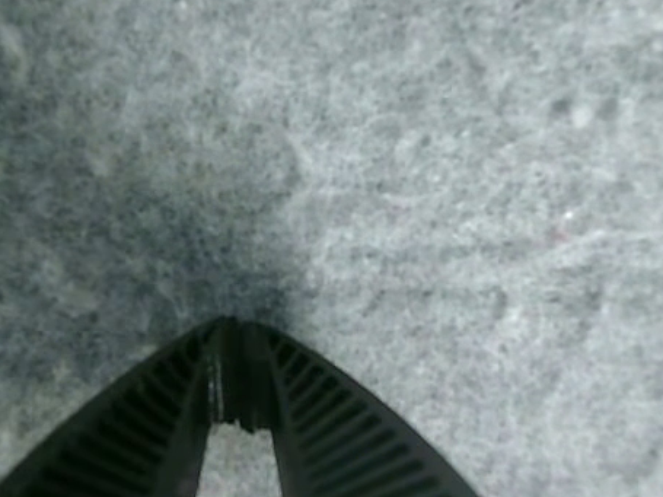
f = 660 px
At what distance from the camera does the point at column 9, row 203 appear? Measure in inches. Approx. 5.0 inches.
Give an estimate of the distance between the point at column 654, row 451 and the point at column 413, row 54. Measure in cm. Approx. 8.8 centimetres.
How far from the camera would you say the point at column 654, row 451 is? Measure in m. Approx. 0.128 metres.
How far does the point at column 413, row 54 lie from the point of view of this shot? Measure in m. Approx. 0.121 metres.
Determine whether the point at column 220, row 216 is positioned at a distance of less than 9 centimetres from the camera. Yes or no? No.
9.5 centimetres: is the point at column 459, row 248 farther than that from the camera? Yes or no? Yes.
